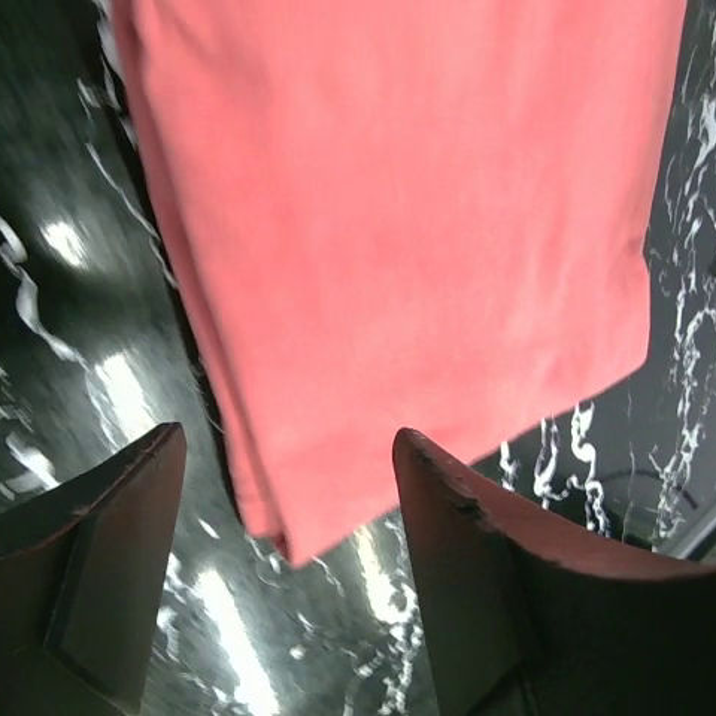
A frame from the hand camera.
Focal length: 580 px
**How far left or right should I steer the arm to line up with the cloth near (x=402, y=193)? Answer in centimetres.**
3.7 centimetres to the right.

**How far from the camera would you say the cloth is? Answer in centimetres.**
Maybe 19.9 centimetres.

